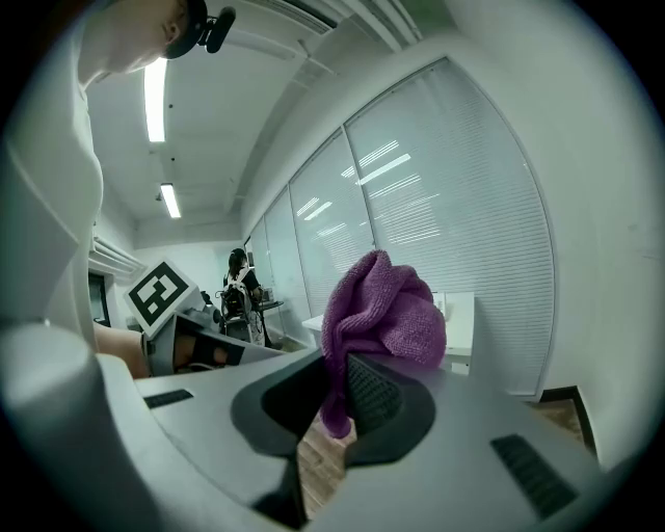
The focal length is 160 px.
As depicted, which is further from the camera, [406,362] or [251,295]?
[251,295]

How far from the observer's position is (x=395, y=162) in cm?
94.9

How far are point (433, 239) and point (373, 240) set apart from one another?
0.435 meters

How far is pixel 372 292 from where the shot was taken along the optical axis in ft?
0.308

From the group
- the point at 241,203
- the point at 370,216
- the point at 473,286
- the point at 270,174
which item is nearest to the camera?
the point at 473,286

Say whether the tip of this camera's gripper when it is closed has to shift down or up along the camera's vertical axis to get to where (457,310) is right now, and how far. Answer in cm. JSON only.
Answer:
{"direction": "down", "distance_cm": 12.6}

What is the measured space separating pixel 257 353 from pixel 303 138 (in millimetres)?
2289

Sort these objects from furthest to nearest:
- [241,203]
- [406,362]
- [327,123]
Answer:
[241,203] → [327,123] → [406,362]

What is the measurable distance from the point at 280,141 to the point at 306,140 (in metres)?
0.882

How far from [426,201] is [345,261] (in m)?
0.821

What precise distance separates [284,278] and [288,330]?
98.5 cm

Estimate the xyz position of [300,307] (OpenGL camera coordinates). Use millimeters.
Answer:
(-457, -563, -2162)

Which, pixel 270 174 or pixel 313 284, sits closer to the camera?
pixel 313 284

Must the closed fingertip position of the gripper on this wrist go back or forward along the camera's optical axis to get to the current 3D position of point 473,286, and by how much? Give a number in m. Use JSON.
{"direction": "forward", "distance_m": 0.602}

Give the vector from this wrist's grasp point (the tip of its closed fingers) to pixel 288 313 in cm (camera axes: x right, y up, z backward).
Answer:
(-74.1, -71.6, -241.1)

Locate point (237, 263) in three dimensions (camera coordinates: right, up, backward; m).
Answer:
(-1.151, 0.048, -1.720)

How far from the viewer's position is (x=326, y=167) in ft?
4.759

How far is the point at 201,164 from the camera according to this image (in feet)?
7.135

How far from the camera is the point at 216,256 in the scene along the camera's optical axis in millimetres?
3807

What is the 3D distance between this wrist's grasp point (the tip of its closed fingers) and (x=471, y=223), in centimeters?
100.4

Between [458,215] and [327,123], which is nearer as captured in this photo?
[458,215]

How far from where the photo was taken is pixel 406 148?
865 mm

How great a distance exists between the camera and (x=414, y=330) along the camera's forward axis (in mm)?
86

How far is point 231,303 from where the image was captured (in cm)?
163.8

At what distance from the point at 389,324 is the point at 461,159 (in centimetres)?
110.4

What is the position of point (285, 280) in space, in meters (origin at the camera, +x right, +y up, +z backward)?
(-0.759, -0.201, -2.426)

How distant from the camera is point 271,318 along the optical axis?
324.5 cm
